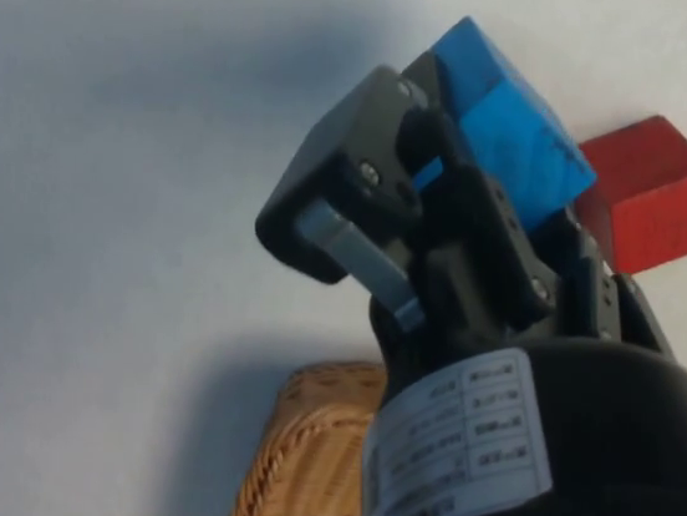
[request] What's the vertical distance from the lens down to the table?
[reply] 0.290 metres
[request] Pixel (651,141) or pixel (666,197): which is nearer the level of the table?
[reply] Pixel (651,141)
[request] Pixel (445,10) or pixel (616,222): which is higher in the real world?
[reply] Pixel (616,222)
